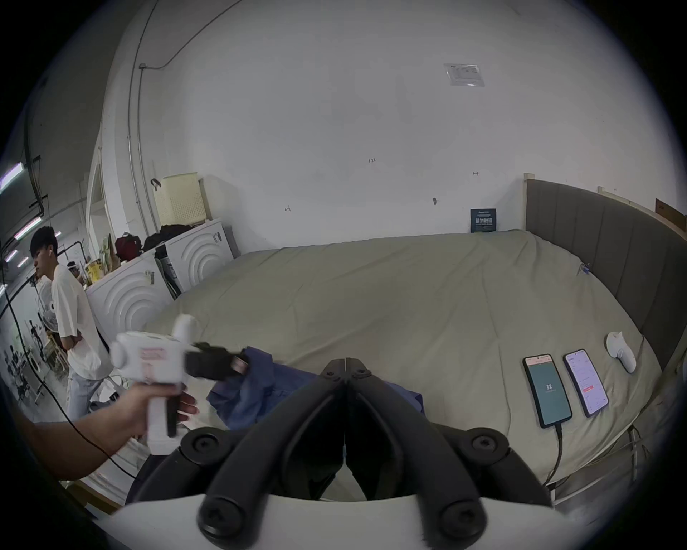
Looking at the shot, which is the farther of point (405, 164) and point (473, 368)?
point (405, 164)

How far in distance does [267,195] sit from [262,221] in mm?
213

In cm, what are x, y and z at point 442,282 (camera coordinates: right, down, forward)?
(31.7, 2.2, 60.3)

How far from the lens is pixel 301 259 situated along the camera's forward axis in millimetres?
1087

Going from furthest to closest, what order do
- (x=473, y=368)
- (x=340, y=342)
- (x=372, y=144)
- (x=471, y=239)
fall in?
1. (x=372, y=144)
2. (x=471, y=239)
3. (x=340, y=342)
4. (x=473, y=368)

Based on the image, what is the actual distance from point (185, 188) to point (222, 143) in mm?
484

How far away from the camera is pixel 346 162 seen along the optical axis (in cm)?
111.5

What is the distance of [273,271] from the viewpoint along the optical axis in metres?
0.99

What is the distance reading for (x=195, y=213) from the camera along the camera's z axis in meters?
1.39

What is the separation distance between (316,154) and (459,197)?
91.2cm

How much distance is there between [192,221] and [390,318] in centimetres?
172.2

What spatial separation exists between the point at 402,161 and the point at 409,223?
37.4cm

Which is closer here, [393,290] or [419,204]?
[393,290]

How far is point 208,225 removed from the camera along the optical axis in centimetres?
130.9

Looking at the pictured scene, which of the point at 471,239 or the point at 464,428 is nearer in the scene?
the point at 464,428

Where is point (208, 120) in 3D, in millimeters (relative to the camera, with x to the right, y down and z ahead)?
(-1184, -1353, 1172)

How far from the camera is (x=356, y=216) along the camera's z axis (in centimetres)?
125.5

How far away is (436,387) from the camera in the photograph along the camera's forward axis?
1.032ft

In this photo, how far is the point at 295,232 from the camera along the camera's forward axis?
1437 millimetres

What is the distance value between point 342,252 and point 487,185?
3.112ft

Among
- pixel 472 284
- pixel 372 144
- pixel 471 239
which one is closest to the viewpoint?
pixel 472 284

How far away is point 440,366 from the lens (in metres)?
0.35

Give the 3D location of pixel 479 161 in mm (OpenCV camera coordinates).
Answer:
(776, -650, 875)
